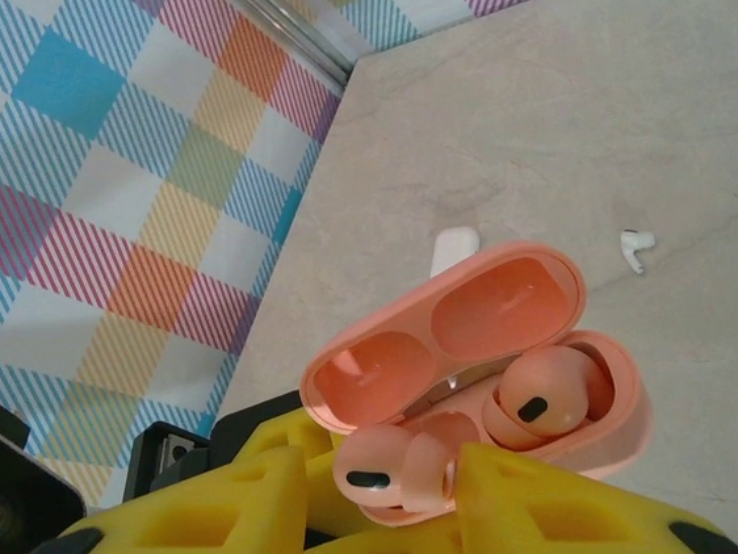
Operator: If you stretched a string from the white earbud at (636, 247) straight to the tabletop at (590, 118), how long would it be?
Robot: 141 millimeters
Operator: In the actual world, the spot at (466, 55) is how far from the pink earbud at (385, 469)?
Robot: Just about 594 millimeters.
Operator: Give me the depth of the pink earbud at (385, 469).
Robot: It's 93 millimeters away.
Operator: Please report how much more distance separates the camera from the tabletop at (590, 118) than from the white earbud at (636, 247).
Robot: Roughly 79 millimeters.
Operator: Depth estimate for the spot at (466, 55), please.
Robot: Estimated at 598 millimeters.
